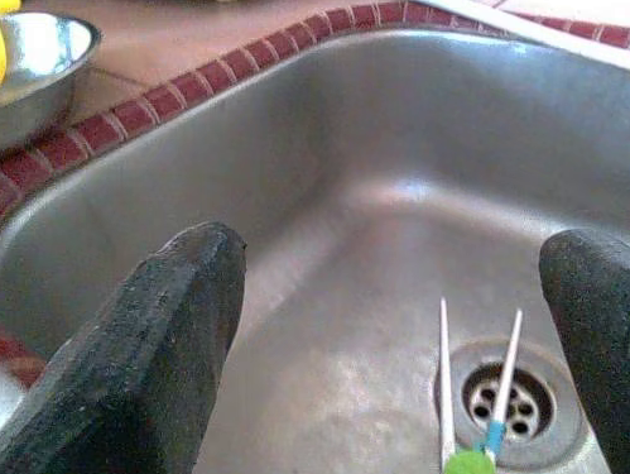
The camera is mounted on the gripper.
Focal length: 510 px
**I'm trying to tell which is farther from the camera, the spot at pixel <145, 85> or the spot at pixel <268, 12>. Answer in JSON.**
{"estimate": "spot at pixel <268, 12>"}

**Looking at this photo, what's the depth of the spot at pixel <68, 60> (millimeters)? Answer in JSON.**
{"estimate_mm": 255}

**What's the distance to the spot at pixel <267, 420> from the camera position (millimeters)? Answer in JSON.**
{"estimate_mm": 289}

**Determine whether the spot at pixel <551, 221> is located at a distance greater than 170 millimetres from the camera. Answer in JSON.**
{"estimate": true}

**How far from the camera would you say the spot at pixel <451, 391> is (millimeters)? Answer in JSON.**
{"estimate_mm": 288}

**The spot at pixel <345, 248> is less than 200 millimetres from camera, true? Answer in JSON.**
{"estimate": false}

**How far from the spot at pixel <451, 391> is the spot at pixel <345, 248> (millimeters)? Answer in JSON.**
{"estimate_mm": 134}

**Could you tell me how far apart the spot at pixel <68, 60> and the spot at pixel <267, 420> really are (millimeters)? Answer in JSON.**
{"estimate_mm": 217}

